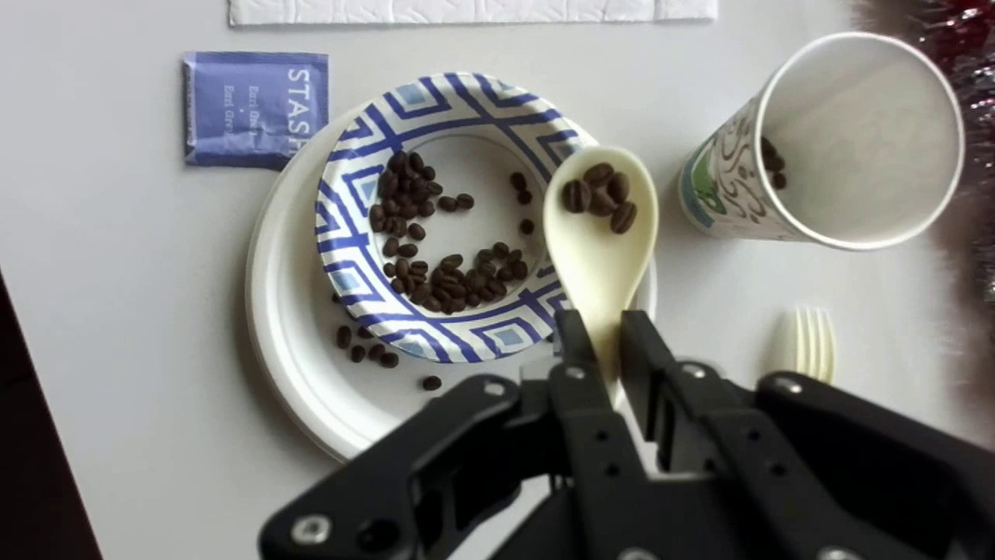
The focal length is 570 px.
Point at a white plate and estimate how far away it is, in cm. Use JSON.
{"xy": [295, 349], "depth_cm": 31.3}
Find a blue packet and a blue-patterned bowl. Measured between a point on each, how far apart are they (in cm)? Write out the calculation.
Blue packet: at (257, 109), depth ≈ 31.4 cm
Blue-patterned bowl: at (466, 104), depth ≈ 30.3 cm
Offset across the image ≈ 11.6 cm
Depth offset = 31.4 - 30.3 = 1.1 cm
Distance = √(offset across the image² + depth offset²) = √(11.6² + 1.1²) = 11.7 cm
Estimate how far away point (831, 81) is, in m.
0.265
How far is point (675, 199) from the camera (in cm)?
34.3
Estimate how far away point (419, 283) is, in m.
0.324
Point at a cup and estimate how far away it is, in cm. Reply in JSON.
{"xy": [840, 147], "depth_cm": 29.5}
